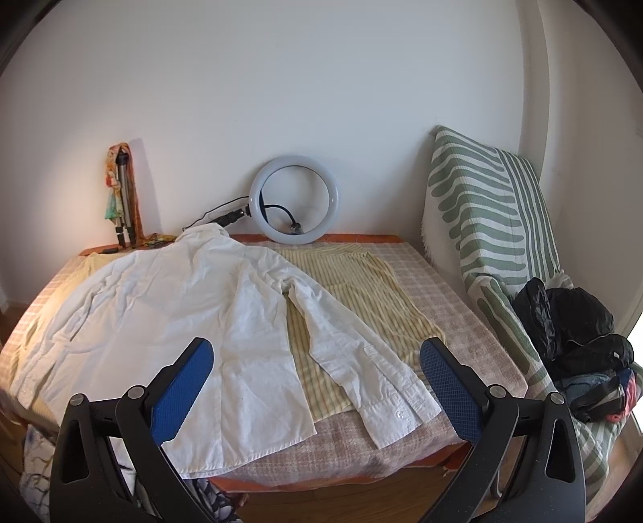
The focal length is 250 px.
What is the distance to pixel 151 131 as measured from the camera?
1.552ft

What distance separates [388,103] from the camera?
552mm

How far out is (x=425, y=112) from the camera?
0.575 meters

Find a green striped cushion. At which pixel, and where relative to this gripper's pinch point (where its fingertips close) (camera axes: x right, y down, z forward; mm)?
(490, 225), offset (466, -143, 412)

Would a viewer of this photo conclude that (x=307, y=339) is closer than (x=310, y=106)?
Yes

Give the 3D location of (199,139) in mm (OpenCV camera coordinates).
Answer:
(-315, -331, 530)

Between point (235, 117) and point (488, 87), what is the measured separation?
82.7 cm

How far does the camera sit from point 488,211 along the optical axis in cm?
54.8

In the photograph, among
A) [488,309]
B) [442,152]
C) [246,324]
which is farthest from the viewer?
[442,152]

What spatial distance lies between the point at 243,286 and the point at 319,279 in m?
0.158

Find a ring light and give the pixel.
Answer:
(293, 201)

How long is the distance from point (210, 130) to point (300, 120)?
238 millimetres

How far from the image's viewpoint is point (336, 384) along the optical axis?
11.43 inches

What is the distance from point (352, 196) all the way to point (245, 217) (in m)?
0.325

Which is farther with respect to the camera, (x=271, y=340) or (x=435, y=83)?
(x=435, y=83)

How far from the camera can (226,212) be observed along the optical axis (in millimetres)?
665

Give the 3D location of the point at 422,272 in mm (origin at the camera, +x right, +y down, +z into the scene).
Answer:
(261, 19, 583)

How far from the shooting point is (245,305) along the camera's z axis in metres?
0.399

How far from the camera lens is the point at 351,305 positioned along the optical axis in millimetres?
441
